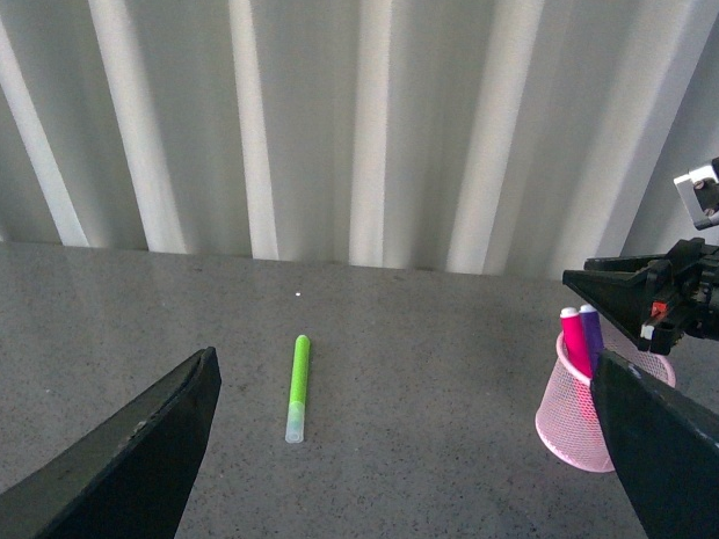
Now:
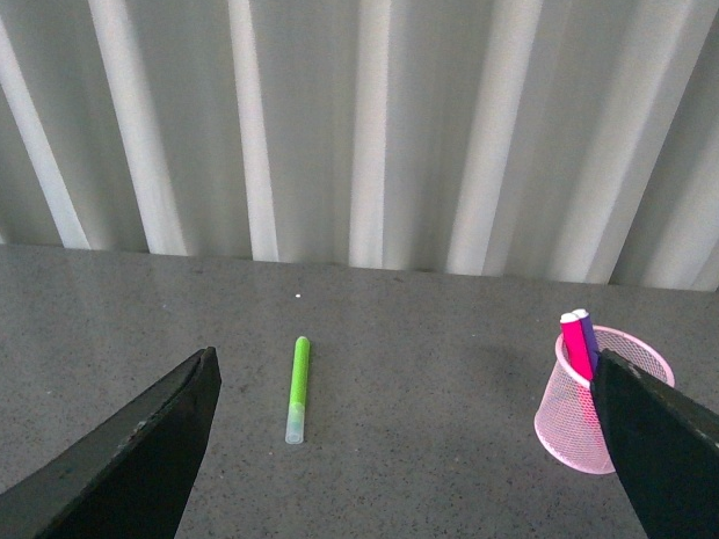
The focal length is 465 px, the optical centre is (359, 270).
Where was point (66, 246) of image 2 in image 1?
[65, 244]
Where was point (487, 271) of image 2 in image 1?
[488, 270]
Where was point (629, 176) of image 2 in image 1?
[630, 175]
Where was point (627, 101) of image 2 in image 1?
[629, 99]
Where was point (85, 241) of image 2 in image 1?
[84, 239]
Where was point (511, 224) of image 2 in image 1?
[512, 223]
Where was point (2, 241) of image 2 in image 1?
[1, 239]
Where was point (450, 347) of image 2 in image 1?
[451, 346]
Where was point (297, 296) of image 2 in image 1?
[297, 294]
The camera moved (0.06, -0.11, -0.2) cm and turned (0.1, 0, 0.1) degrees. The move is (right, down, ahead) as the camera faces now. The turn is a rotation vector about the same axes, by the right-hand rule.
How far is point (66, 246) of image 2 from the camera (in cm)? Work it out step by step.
Same point in image 1: (65, 244)
Lens distortion: small
Without the rotation = (65, 244) rotated by (-0.1, 0, -0.1) degrees = (65, 245)
Shift in x = 65 − 66 = -1 px, too small to triangulate
Depth by eye ≈ 70.0 cm
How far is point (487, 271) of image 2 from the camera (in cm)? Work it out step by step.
Same point in image 1: (488, 270)
Lens distortion: small
Without the rotation = (488, 270) rotated by (-0.1, 0, -0.1) degrees = (488, 271)
Shift in x = 488 − 487 = 1 px, too small to triangulate
Depth by eye ≈ 67.1 cm
